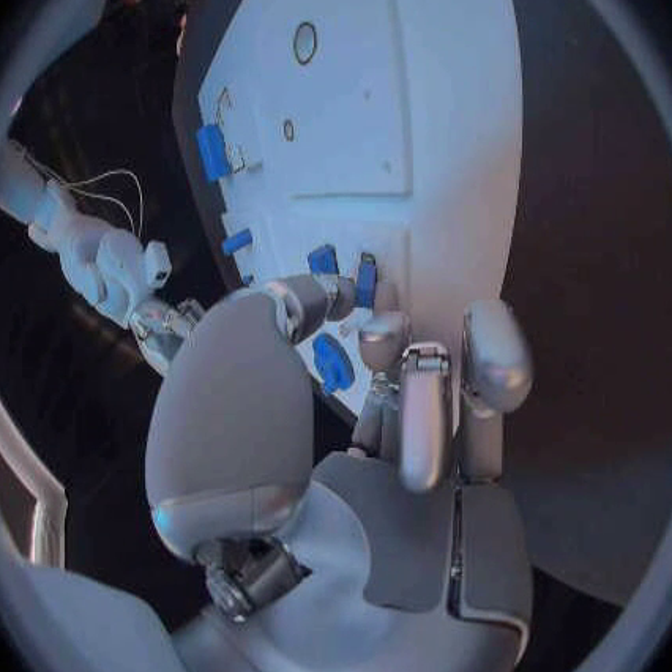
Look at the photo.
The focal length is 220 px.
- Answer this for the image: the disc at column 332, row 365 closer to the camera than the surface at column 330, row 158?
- no
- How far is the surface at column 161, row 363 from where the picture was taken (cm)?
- Looks like 26.2 centimeters.
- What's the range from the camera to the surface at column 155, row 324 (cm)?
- 24.4 centimeters from the camera.
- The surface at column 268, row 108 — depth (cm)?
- That's 13.4 centimeters.
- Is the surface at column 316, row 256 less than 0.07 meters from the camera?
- no
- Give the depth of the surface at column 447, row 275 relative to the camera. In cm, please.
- About 10.8 centimeters.
